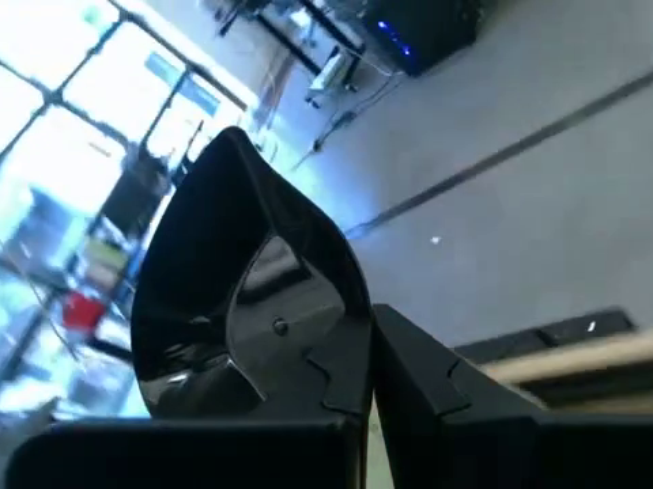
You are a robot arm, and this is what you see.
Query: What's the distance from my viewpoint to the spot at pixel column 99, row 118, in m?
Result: Somewhere near 3.29 m.
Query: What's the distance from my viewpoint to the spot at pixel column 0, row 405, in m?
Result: Somewhere near 2.90 m.
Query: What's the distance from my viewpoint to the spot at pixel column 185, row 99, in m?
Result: Somewhere near 3.61 m.
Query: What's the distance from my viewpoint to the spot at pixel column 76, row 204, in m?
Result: Somewhere near 3.24 m.
